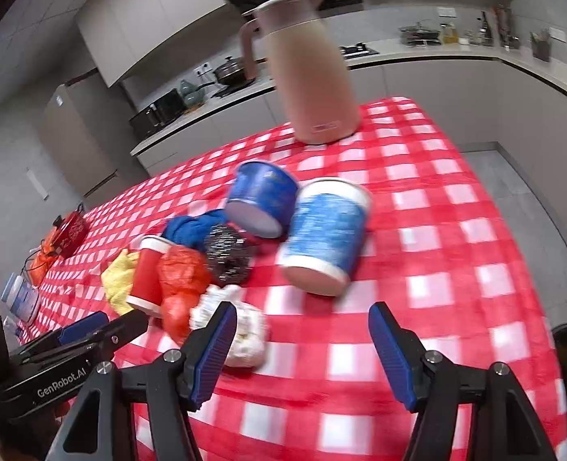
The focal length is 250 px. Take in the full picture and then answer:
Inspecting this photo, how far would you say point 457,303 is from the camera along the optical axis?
15.0 cm

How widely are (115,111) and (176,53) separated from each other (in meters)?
0.784

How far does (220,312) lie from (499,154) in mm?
2174

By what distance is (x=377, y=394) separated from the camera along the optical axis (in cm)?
13.3

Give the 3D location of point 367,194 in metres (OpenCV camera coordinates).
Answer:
(0.072, -0.031, 0.204)

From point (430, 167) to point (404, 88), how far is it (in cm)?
140.8

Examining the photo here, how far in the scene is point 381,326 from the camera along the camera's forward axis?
9.4cm

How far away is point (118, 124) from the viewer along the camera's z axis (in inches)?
72.32

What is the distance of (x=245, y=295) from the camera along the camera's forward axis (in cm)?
23.9

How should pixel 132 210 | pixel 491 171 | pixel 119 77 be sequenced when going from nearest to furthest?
pixel 132 210, pixel 491 171, pixel 119 77

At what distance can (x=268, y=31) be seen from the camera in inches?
11.17

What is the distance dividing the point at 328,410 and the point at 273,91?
164.2cm

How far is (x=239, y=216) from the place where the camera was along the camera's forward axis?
0.259 meters

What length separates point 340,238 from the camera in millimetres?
182

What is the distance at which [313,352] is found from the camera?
174mm

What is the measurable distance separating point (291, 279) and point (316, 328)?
44 millimetres

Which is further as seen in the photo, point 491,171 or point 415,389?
point 491,171

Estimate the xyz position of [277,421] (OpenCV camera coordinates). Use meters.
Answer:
(-0.007, 0.139, 0.143)

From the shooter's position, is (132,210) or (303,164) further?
(132,210)

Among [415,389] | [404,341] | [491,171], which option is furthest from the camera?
[491,171]

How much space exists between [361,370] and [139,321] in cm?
16.3

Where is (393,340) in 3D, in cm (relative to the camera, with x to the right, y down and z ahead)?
(4.1, 4.2, 8.1)

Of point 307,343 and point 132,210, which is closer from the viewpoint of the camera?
point 307,343
